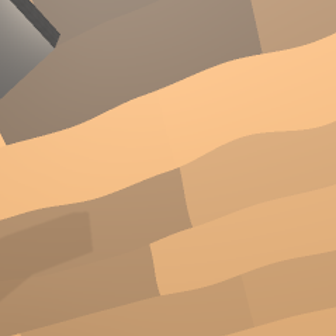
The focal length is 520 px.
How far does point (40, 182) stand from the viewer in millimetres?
165

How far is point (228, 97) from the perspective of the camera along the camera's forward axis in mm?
161

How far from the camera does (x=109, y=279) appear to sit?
0.605 feet

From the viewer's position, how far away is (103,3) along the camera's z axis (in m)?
0.14

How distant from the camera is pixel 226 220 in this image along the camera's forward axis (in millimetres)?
179

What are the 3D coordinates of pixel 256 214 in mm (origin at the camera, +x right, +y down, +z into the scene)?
(30, 16, 180)

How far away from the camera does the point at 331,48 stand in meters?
0.16

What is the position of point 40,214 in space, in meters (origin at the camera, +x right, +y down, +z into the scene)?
(-0.043, 0.016, 0.170)

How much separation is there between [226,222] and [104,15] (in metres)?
0.08

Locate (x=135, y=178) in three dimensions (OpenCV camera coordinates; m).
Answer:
(-0.011, 0.003, 0.169)

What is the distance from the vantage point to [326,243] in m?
0.19

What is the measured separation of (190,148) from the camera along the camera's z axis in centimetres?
16.6

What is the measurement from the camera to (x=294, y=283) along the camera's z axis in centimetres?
19.4
